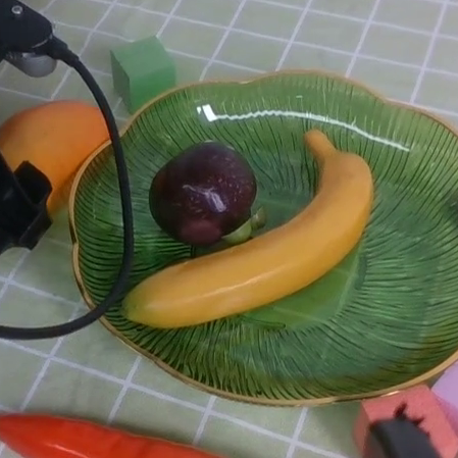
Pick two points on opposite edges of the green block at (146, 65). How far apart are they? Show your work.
Physical span ≈ 4.3 cm
Edge pixels: (115, 85), (168, 52)
Span in pixels = √((168 − 115)² + (85 − 52)²) = 62 px
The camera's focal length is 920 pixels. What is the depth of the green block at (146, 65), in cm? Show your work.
Distance = focal length × physical span ÷ span in pixels = 920 × 4.3 ÷ 62 = 63.8 cm
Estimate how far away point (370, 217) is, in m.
0.578
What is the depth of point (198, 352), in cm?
52.5
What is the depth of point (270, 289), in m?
0.502
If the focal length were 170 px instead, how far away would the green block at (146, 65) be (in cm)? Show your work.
Distance = focal length × physical span ÷ span in pixels = 170 × 4.3 ÷ 62 = 11.8 cm
